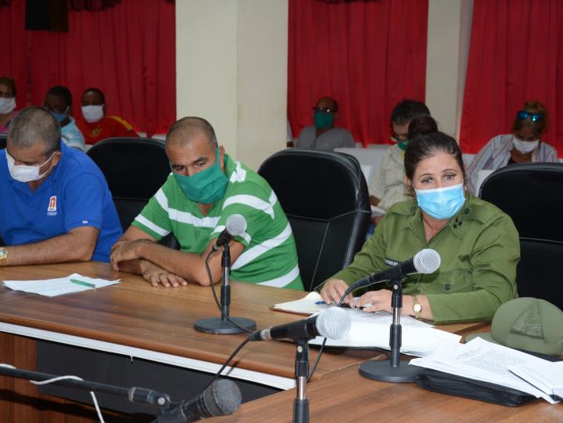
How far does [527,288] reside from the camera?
234 centimetres

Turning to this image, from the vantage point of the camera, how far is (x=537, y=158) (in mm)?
5358

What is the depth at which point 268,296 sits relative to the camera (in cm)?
231

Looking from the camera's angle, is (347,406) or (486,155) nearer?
(347,406)

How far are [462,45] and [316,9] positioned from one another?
167 cm

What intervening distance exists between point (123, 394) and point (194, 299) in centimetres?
133

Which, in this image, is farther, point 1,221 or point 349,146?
point 349,146

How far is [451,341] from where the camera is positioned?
174 centimetres

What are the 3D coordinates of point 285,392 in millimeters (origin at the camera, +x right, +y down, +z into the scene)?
(7, 358, 1497)

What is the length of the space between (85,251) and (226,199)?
2.02 ft

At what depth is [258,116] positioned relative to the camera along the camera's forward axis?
4.47m

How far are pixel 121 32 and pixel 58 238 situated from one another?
622 centimetres

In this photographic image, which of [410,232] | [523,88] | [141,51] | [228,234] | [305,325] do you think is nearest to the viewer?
[305,325]

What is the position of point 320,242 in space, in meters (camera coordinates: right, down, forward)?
(0.14, 0.11, 2.71)

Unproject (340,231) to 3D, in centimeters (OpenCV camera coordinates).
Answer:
(21, 7, 265)

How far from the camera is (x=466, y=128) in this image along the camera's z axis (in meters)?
6.61

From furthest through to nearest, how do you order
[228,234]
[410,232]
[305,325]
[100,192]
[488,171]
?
[488,171], [100,192], [410,232], [228,234], [305,325]

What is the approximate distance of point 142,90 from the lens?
27.9ft

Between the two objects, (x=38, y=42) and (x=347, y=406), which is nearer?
(x=347, y=406)

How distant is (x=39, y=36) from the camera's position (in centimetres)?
922

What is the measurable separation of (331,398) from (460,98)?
545cm

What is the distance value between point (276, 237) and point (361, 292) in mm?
367

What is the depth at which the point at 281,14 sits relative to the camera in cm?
455
